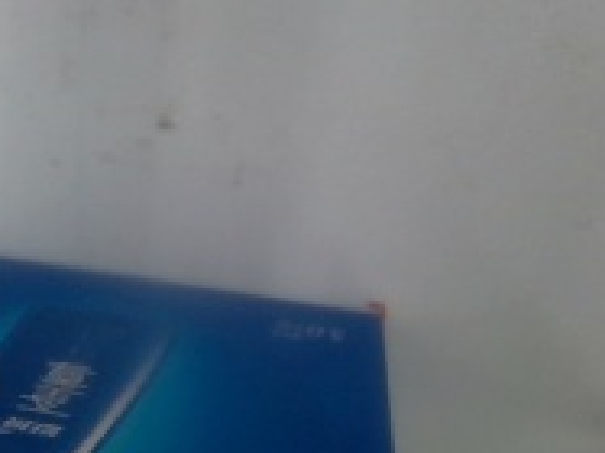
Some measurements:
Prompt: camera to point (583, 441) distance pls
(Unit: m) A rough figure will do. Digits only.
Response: 0.37

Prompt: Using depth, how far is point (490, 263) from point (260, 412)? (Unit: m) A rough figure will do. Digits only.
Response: 0.14

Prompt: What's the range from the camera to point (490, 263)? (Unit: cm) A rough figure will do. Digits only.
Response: 34

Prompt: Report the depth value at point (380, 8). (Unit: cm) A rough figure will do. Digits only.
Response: 30

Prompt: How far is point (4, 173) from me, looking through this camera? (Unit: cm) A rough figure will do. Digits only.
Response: 33

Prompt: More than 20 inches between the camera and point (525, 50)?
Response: no

